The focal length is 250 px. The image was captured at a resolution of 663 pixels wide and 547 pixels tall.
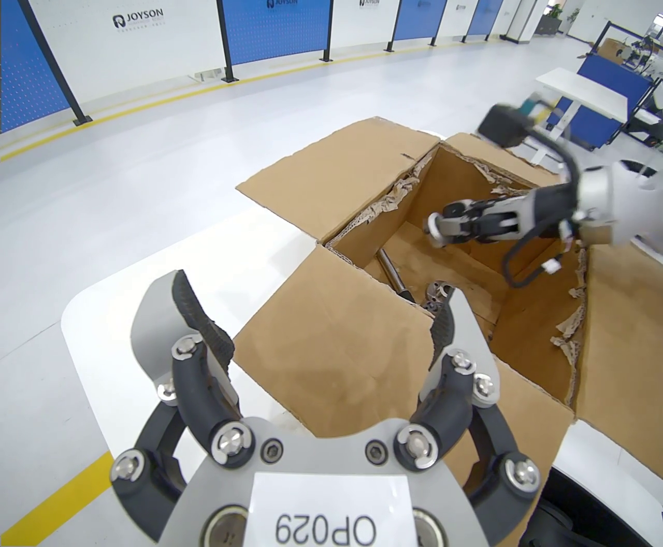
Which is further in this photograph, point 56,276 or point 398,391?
point 56,276

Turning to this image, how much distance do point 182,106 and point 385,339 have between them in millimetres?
2789

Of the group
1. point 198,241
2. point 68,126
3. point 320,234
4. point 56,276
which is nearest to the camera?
point 320,234

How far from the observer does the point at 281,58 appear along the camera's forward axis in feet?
9.699

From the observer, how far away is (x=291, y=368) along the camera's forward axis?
0.586 feet

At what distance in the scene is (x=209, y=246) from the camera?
415 mm

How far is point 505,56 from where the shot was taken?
4.125 meters

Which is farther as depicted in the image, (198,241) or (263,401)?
(198,241)

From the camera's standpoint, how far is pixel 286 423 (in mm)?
287

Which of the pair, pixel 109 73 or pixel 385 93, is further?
pixel 385 93

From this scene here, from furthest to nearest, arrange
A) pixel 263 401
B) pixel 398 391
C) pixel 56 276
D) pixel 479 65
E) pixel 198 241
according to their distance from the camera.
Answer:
pixel 479 65 → pixel 56 276 → pixel 198 241 → pixel 263 401 → pixel 398 391

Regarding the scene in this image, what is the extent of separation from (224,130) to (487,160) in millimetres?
2105

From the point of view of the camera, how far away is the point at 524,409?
0.162 meters

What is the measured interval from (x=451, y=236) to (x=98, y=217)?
1.742 m

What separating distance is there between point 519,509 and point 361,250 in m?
0.298

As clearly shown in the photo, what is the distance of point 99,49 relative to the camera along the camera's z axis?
1706mm

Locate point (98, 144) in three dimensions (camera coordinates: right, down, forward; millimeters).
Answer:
(-1637, -989, 1700)

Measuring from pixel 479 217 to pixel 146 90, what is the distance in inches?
121.46

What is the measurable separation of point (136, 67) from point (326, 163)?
2852 mm

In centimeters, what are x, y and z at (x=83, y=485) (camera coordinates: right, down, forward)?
(-79.5, 68.6, 73.0)

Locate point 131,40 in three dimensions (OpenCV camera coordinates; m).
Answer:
(-1.548, -1.953, 1.810)

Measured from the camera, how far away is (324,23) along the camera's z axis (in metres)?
2.751

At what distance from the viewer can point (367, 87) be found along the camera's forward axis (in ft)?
8.631
